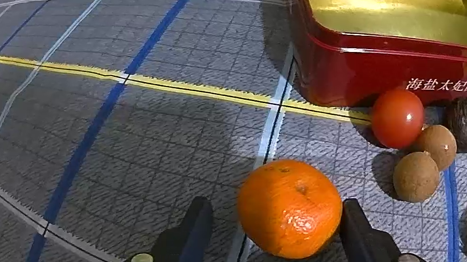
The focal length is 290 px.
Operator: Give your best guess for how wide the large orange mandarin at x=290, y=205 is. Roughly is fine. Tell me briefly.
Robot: 39mm, roughly.
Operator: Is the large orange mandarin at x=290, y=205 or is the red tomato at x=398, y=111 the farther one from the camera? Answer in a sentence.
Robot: The red tomato is the more distant one.
